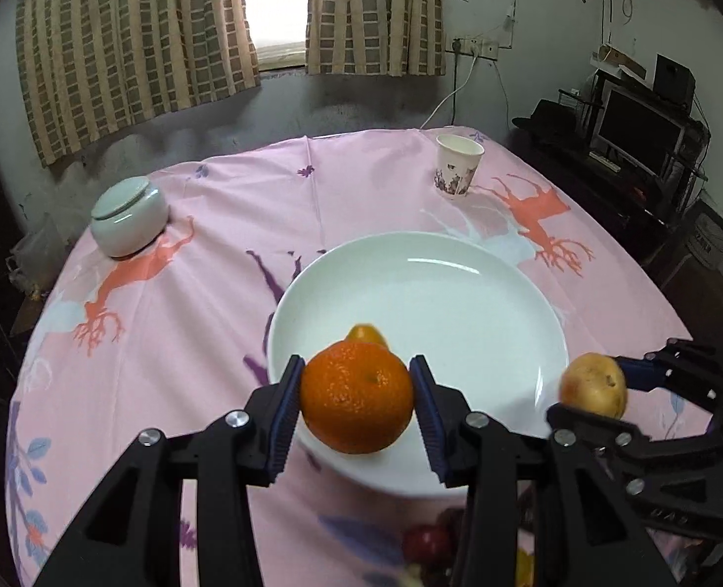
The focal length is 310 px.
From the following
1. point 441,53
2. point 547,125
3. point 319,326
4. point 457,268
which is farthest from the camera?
point 547,125

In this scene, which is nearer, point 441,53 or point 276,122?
point 441,53

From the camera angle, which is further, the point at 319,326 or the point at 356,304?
the point at 356,304

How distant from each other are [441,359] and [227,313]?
0.687ft

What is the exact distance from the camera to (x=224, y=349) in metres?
0.251

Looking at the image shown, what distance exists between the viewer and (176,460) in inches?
2.47

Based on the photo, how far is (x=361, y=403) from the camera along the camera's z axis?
9.6 cm

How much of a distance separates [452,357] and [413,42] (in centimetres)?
93.7

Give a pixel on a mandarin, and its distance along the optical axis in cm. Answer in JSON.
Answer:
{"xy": [357, 397], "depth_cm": 9.6}

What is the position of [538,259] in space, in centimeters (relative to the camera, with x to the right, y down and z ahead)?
(21.9, -4.0, 32.8)

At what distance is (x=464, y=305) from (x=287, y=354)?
0.172m

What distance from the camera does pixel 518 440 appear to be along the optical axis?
7.2 centimetres

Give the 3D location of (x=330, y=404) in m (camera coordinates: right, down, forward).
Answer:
(-0.010, 0.037, 0.096)

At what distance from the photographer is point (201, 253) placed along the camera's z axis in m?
0.348

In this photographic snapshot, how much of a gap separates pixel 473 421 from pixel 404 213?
35.4 cm

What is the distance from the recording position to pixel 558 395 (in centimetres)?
13.3

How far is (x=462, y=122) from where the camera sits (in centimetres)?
104.7

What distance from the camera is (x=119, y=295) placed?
0.301m
